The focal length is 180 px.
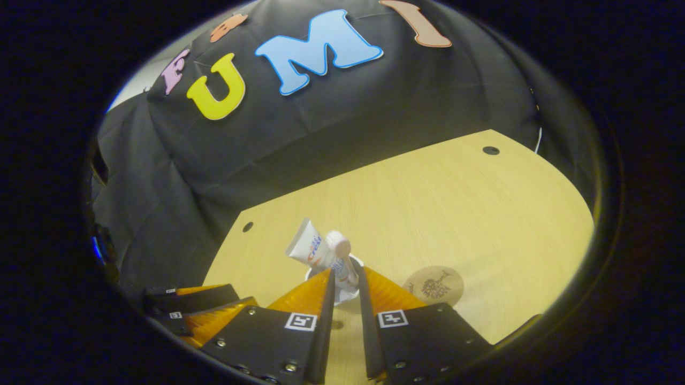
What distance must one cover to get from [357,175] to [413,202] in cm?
24.4

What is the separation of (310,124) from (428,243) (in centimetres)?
50.2

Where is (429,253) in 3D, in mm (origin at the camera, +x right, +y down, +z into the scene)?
(138, 75, 232)

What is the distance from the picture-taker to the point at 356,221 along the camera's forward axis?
14.61 inches

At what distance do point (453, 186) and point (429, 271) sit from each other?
228mm

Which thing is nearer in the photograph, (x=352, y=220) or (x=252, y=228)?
(x=352, y=220)

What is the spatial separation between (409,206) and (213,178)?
892 mm

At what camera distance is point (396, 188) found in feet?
1.327

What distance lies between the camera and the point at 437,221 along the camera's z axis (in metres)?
0.273

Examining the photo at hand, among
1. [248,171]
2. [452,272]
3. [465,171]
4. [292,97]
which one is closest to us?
[452,272]

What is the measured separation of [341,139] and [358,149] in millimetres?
67

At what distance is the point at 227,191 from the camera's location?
0.781 metres

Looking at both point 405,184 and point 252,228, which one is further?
point 252,228

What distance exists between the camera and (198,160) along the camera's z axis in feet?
2.147

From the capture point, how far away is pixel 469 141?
0.411 meters

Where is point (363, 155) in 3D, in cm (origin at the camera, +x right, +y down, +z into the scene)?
(8.6, -20.2, 55.5)

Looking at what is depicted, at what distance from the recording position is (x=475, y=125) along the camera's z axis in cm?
40.4

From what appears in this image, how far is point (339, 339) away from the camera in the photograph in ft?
0.558

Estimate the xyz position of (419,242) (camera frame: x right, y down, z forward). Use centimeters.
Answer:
(13.0, 6.0, 25.7)

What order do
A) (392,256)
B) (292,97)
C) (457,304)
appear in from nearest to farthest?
1. (457,304)
2. (392,256)
3. (292,97)

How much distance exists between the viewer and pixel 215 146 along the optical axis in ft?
1.975

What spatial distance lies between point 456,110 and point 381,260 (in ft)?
1.842

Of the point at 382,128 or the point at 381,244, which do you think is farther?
the point at 382,128
